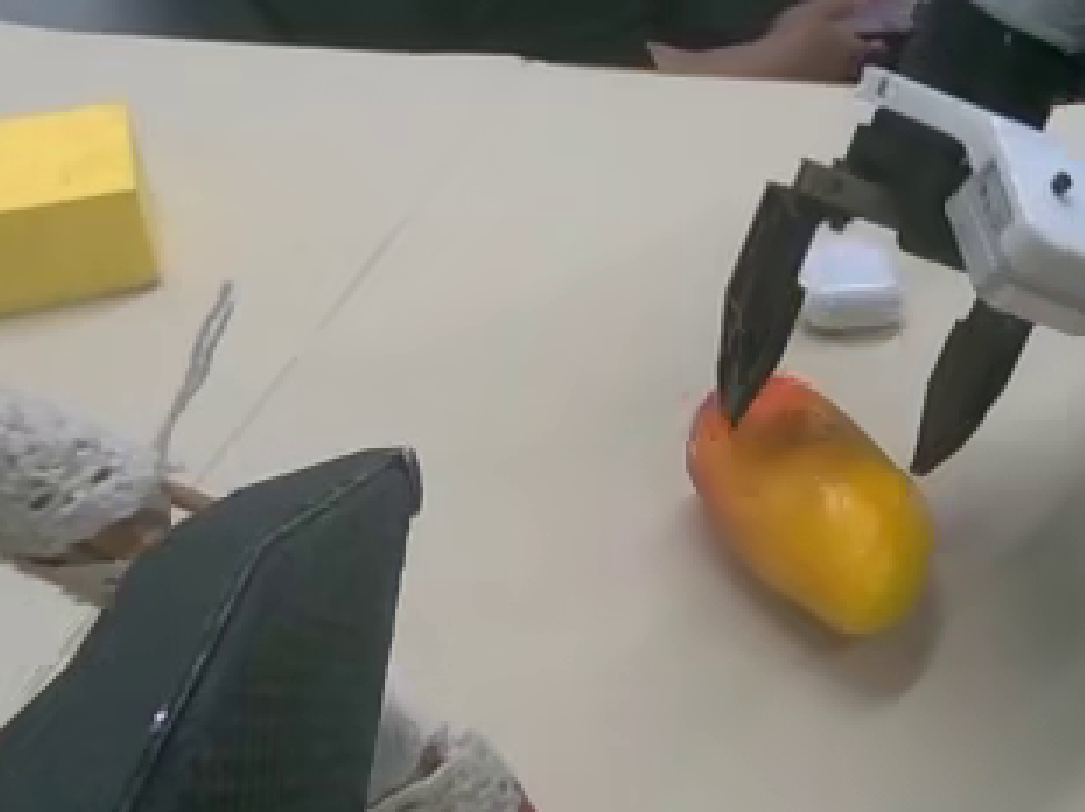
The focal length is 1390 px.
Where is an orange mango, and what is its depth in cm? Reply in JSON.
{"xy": [820, 516], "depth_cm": 40.3}
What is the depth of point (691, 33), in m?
1.02
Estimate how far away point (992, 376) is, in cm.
41.0
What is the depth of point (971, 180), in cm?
35.7
